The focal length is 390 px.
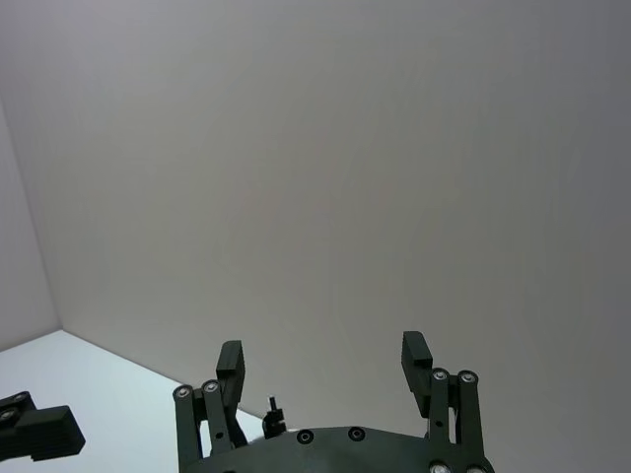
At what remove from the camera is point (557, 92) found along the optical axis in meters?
0.223

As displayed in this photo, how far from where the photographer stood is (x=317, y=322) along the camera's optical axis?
1.266ft

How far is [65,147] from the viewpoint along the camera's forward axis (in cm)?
60.0

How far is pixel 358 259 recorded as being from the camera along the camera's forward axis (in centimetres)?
33.8

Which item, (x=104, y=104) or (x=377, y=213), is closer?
(x=377, y=213)

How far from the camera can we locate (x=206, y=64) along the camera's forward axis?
38.2 centimetres

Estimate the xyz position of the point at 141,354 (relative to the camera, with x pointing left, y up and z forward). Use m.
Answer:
(0.276, -0.190, 0.623)

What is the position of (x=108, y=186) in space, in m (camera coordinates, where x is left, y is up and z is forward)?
(0.290, 0.071, 0.549)

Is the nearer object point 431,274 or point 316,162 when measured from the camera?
point 431,274

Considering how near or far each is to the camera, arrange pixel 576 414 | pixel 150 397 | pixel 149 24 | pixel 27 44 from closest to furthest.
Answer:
pixel 576 414
pixel 149 24
pixel 150 397
pixel 27 44

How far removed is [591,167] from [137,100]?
455 millimetres

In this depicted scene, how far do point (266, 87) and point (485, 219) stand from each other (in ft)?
0.713

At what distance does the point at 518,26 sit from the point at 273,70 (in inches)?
7.58

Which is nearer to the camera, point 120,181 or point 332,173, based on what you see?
point 332,173

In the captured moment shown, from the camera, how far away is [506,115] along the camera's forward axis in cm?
24.2

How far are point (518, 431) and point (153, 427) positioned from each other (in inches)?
15.64

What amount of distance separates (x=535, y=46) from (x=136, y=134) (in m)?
0.429

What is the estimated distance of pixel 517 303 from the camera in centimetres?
26.7

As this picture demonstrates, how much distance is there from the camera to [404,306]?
32.2cm

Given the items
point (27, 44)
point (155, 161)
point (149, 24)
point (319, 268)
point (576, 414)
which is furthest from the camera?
point (27, 44)

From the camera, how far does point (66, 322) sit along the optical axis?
0.783m

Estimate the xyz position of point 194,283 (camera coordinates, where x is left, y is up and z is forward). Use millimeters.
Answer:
(150, -59, 492)

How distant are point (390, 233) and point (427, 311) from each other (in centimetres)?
7.0
